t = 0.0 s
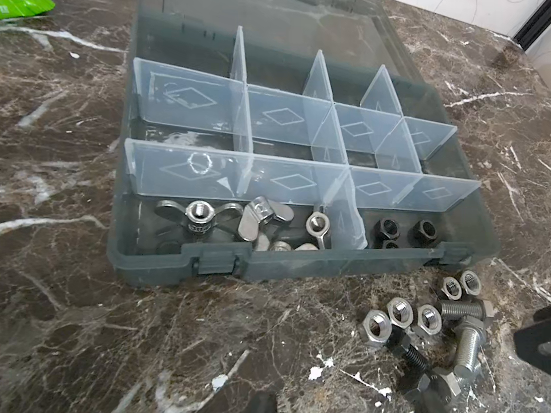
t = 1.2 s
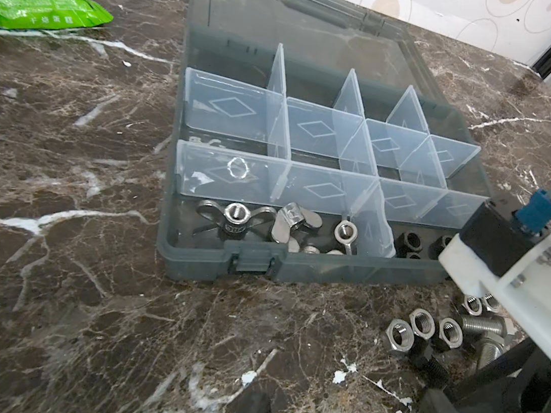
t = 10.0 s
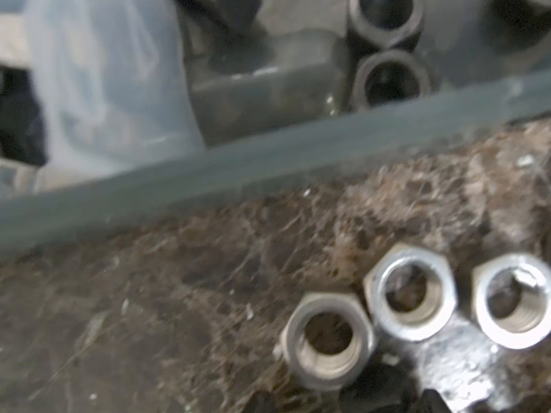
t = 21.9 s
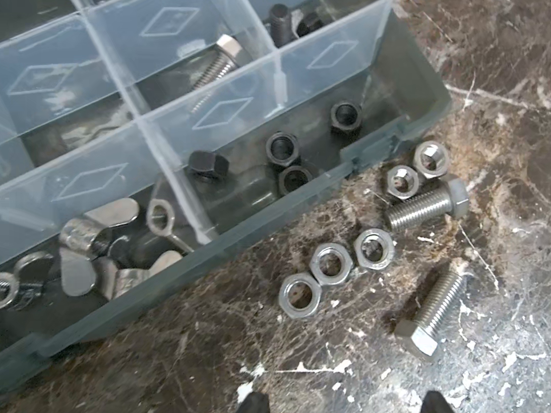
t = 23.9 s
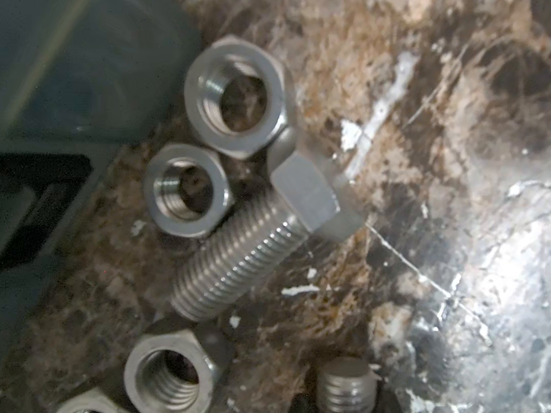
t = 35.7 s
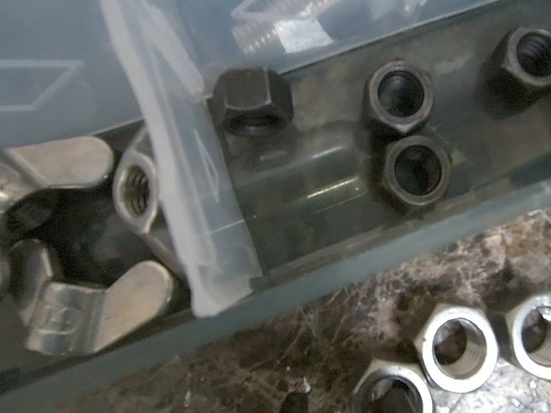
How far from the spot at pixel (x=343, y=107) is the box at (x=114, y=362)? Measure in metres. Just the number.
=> 0.091
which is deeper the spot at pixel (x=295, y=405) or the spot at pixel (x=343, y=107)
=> spot at pixel (x=343, y=107)
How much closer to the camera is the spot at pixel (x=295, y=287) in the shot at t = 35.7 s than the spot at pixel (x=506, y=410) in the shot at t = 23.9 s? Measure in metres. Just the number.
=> 0.021
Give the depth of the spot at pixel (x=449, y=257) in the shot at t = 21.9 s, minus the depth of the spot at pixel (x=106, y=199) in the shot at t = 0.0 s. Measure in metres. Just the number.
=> -0.061
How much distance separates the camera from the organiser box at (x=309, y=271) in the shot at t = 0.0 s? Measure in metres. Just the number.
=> 0.252
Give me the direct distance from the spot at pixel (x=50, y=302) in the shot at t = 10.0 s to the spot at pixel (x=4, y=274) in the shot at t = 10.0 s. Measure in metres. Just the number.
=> 0.016
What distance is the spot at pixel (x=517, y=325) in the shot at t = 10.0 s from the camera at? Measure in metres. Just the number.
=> 0.081
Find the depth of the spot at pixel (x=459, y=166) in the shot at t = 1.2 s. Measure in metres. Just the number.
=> 0.352
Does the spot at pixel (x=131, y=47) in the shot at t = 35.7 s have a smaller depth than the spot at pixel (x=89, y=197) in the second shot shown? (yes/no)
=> Yes.
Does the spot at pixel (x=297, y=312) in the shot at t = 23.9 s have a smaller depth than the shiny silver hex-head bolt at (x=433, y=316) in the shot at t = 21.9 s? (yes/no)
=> Yes.
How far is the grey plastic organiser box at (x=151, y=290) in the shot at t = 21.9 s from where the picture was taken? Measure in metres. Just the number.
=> 0.166
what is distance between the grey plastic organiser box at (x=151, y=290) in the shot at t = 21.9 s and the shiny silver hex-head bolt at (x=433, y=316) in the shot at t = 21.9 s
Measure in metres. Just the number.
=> 0.144
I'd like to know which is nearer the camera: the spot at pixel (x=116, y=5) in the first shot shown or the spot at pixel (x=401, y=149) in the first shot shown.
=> spot at pixel (x=401, y=149) in the first shot shown
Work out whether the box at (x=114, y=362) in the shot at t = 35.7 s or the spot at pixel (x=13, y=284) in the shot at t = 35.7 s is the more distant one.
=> spot at pixel (x=13, y=284) in the shot at t = 35.7 s
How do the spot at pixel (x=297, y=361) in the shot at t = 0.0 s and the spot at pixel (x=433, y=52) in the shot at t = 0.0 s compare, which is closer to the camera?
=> spot at pixel (x=297, y=361) in the shot at t = 0.0 s
